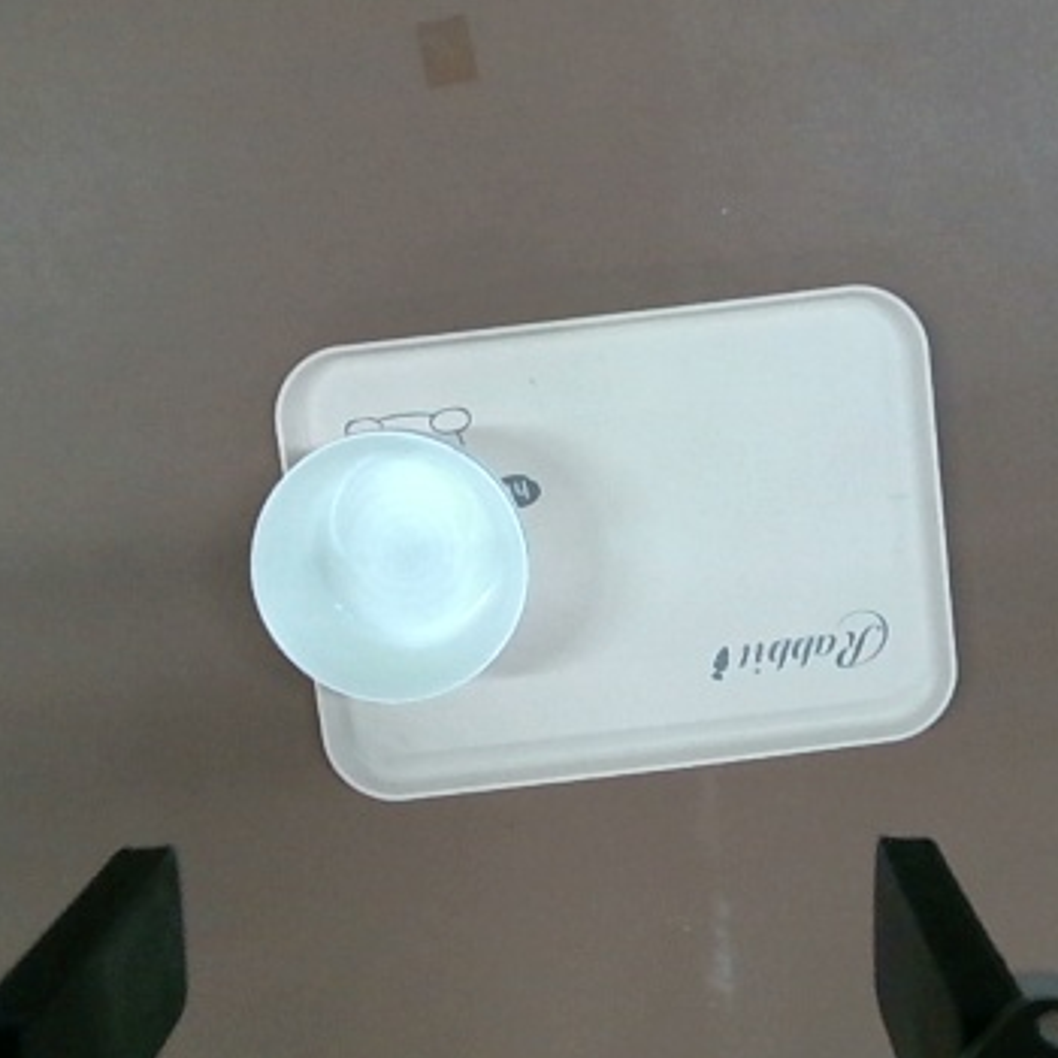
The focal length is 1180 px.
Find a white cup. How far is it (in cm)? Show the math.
Pixel: (391, 569)
Opposite edges: (252, 568), (527, 568)
Apparent span = 527 − 252 = 275 px
Actual span ≈ 11.9 cm
Distance = focal length × actual span / apparent span = 1180 × 11.9 / 275 = 51.1 cm
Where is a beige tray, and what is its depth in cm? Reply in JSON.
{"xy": [751, 473], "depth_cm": 55.5}
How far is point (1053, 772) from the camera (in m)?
0.575
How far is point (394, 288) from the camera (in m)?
0.545
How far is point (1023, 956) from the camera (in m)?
0.584
